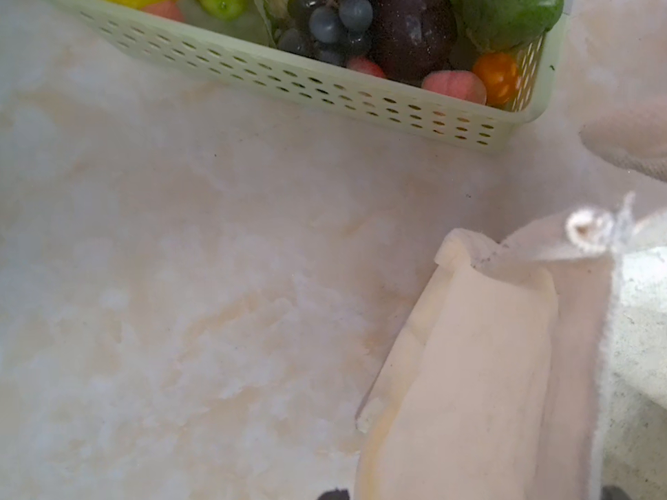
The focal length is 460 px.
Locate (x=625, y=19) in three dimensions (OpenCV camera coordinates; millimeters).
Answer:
(215, -163, 300)

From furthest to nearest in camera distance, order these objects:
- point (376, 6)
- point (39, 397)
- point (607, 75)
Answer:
point (39, 397), point (607, 75), point (376, 6)

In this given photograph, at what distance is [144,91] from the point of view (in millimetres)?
366

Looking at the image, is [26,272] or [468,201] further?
[26,272]

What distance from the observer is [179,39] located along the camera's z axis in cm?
29.4

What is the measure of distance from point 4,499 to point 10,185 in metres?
0.184

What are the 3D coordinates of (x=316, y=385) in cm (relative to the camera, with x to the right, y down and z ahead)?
(-0.7, 8.3, 31.7)

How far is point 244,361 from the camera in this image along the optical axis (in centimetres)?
32.9

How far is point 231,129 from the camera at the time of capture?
13.78 inches

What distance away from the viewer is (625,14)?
0.301 m

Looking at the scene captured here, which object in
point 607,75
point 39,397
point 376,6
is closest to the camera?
point 376,6

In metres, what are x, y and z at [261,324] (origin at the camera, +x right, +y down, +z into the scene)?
(-0.041, 0.046, 0.329)

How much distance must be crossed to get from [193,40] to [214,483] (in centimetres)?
24.7

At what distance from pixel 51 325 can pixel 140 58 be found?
0.572ft

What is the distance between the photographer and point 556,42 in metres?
0.229

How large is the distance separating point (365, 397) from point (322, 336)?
0.154 ft

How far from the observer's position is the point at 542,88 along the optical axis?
226 mm

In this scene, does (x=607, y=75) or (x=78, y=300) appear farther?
(x=78, y=300)

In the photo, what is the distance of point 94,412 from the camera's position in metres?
0.345

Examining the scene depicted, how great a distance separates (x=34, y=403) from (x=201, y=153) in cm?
17.8

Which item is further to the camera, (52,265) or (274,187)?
(52,265)

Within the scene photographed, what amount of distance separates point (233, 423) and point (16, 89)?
0.255m

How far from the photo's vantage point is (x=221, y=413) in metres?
0.328
